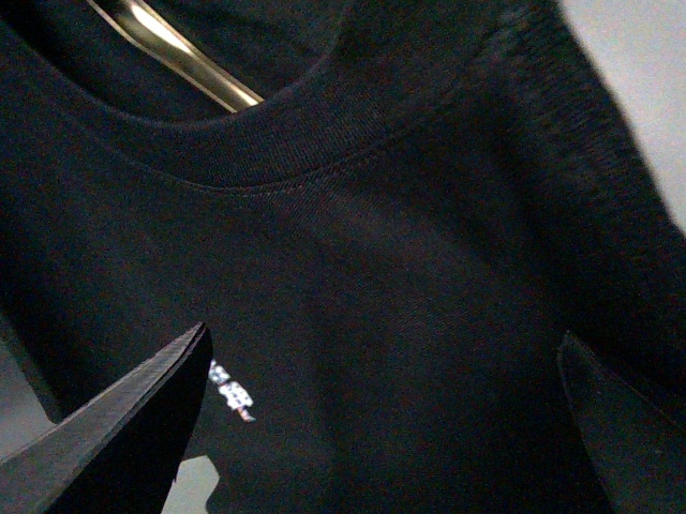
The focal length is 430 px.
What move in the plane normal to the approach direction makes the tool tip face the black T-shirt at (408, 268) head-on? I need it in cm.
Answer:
0.8 centimeters to the right, 0.8 centimeters up
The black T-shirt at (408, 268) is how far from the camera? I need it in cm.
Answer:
about 11.5 centimeters
